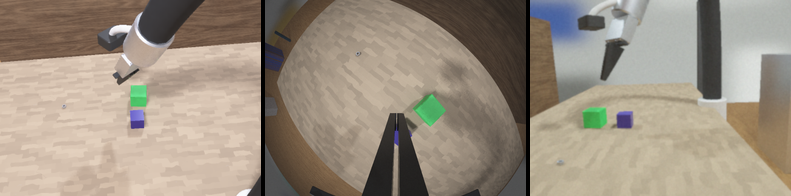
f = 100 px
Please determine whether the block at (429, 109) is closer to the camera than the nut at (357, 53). Yes
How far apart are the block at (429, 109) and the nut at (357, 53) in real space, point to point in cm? Roughly 20.5 cm
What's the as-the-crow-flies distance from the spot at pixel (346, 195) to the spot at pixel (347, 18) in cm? Roughly 233.4 cm
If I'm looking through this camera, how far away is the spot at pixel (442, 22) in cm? Roughly 39.3 cm
